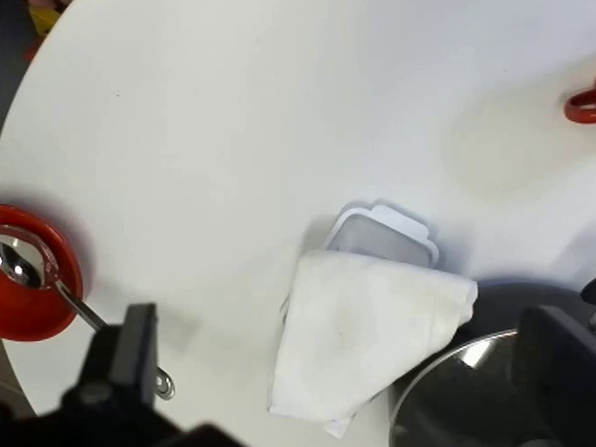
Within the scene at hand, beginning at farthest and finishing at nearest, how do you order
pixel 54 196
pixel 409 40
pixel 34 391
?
pixel 34 391
pixel 54 196
pixel 409 40

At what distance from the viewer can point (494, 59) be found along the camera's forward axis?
0.594m

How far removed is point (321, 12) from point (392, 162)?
0.500 ft

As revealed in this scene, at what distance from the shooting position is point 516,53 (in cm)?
59.1

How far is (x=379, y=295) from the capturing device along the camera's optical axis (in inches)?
25.94

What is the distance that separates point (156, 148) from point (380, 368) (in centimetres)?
31.5

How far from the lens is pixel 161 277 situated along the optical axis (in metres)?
0.716

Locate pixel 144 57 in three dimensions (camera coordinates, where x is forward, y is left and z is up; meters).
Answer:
(0.624, 0.148, 0.160)

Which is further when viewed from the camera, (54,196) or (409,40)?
(54,196)

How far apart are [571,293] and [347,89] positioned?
0.295 m

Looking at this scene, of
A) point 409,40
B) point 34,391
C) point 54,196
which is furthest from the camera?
point 34,391

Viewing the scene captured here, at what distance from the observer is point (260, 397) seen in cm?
76.6

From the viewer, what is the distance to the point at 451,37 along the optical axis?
1.936ft

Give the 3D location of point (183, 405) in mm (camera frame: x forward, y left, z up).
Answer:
(783, 140, -223)

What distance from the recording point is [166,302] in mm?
727

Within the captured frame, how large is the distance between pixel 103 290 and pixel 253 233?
0.640 ft

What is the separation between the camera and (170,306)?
0.730 meters

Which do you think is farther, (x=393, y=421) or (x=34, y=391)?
(x=34, y=391)

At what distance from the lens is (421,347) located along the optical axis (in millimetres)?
641

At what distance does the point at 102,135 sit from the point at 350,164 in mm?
253

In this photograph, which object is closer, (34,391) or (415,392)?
(415,392)

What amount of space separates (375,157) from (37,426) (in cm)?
55.1

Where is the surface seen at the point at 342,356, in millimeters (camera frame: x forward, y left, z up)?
(673, -44, -136)
